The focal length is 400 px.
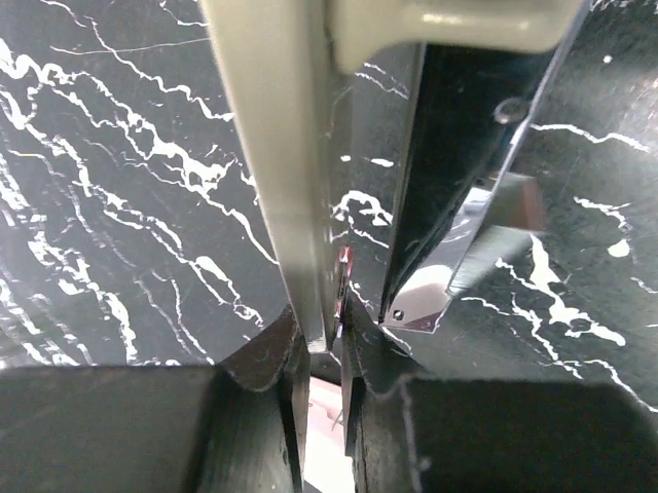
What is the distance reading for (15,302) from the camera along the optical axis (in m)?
0.430

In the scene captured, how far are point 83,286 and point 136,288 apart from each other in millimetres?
78

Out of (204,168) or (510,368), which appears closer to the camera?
(510,368)

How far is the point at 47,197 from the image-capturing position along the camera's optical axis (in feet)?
1.115

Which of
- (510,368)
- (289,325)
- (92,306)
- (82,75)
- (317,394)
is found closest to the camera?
(289,325)

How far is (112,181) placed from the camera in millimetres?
286

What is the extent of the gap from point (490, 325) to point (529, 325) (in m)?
0.015

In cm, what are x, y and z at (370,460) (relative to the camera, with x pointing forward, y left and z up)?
(7.2, -0.7, -3.8)

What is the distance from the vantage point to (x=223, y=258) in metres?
0.244

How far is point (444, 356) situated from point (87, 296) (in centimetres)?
30.8

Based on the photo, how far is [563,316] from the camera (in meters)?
0.154

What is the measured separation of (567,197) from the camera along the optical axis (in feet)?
0.473

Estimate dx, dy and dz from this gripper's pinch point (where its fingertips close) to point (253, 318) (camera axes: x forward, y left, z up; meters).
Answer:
(0.094, 0.045, -0.022)

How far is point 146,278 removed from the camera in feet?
0.958

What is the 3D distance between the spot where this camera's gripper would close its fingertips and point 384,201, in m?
0.059

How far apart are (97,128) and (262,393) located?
0.292 meters

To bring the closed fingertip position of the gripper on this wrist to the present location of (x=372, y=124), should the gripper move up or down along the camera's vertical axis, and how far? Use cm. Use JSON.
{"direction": "up", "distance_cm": 7.4}

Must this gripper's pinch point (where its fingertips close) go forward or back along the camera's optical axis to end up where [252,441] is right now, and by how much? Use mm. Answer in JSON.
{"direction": "back", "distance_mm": 94}

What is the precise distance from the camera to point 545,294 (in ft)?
0.511

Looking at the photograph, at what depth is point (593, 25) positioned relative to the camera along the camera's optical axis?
5.07 inches

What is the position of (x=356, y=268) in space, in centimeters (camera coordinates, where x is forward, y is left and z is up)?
(19.8, -1.3, -0.9)

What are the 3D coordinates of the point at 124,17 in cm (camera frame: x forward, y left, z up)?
(24.0, 12.4, 14.1)

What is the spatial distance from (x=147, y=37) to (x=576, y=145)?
234 mm

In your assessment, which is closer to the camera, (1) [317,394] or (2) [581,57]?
(2) [581,57]

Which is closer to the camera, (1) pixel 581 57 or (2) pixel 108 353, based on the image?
(1) pixel 581 57

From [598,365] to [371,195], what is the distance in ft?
0.372

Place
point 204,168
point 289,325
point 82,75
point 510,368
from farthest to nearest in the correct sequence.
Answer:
point 82,75
point 204,168
point 510,368
point 289,325
